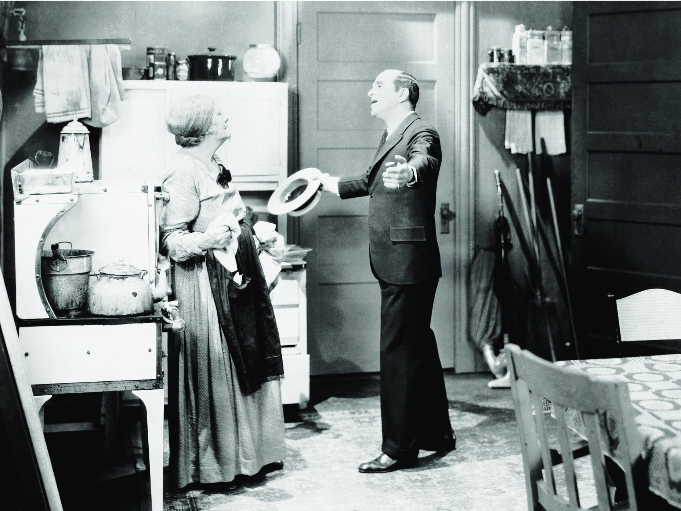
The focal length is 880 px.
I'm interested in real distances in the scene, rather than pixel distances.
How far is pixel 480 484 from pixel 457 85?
271 cm

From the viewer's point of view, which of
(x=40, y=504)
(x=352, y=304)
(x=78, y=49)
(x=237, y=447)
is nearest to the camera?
(x=40, y=504)

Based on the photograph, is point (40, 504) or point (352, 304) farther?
point (352, 304)

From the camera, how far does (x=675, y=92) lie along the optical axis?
4.75 m

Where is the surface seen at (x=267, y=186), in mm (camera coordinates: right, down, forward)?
(-422, -401, 5086)

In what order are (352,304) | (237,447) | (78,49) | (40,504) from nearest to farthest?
(40,504), (237,447), (78,49), (352,304)

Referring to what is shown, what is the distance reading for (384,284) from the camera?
3936 millimetres

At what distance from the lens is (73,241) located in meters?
3.24

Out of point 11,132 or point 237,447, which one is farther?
point 11,132

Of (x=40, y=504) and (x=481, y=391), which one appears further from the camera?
(x=481, y=391)

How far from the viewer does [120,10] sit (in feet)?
16.4

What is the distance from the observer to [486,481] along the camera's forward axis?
3.79 metres

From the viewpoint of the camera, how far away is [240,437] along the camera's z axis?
3.73 meters

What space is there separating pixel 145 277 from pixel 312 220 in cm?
219

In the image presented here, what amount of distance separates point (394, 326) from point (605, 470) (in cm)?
189

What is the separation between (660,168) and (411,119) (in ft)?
5.57

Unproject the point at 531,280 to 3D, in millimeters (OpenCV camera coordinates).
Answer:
(1244, 165, 5723)

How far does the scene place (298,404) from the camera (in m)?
4.93

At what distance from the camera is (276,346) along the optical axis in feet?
12.5

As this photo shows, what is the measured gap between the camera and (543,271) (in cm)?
582

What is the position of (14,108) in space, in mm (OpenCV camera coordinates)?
(-1796, -812, 4851)

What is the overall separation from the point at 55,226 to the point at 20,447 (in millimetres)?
842

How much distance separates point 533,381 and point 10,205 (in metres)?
3.65
